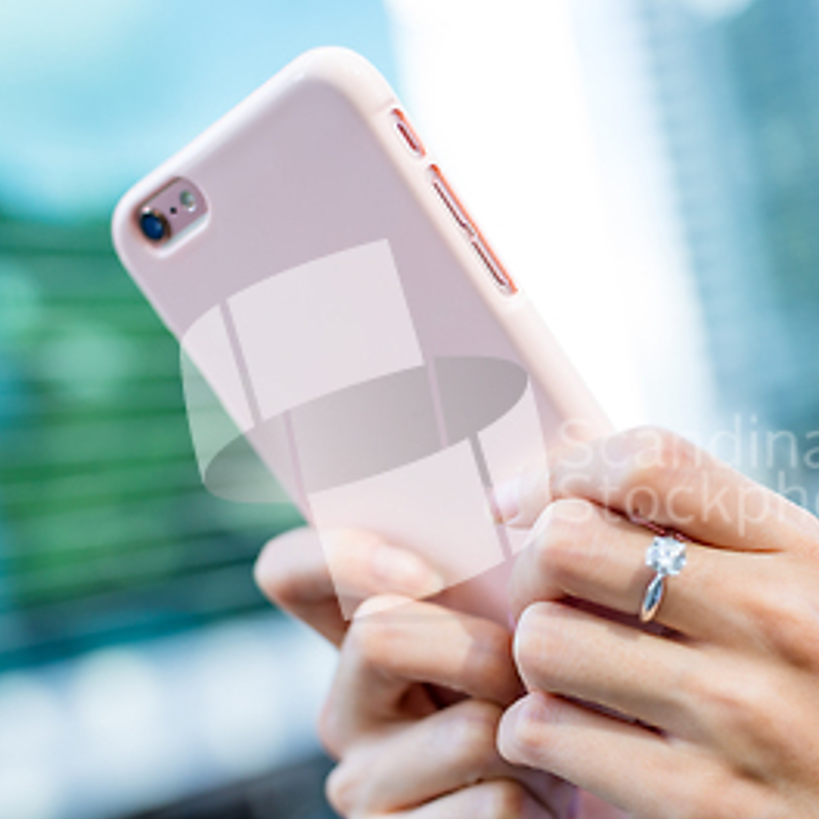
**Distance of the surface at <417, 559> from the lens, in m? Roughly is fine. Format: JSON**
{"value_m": 0.27}

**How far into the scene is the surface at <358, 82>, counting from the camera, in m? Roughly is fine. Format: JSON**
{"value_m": 0.22}

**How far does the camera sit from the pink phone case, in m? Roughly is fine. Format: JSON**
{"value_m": 0.25}

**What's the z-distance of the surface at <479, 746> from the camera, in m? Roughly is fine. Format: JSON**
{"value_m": 0.26}

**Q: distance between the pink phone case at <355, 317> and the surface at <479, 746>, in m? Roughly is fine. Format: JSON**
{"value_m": 0.10}

